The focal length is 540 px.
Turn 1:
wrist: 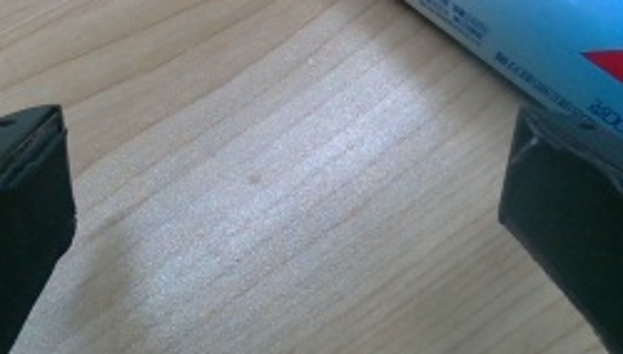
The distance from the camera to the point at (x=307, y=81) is 5.5 inches.
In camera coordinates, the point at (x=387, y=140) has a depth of 5.3 inches.
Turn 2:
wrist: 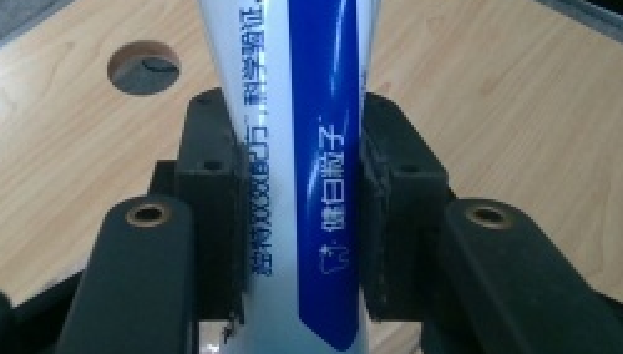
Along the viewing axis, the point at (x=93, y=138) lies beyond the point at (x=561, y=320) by 10.0 inches.
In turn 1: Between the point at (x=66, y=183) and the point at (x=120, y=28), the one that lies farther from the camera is the point at (x=120, y=28).
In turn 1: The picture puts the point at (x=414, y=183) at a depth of 5.2 inches.
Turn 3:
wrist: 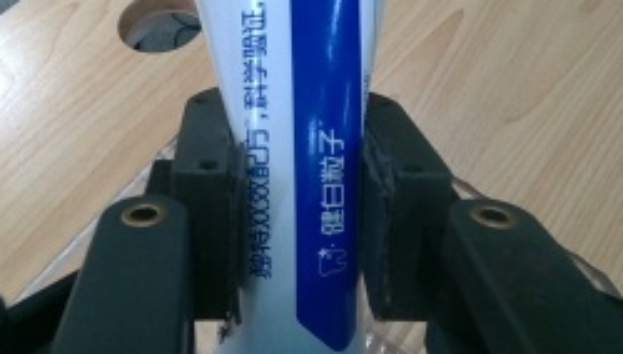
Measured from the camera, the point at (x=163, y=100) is 10.3 inches away.
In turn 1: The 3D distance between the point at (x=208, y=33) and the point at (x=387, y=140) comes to 2.2 inches.
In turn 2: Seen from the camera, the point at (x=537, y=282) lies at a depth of 2.6 inches.
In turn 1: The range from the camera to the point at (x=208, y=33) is 5.5 inches.
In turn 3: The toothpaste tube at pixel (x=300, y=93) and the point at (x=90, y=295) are 1.8 inches apart.
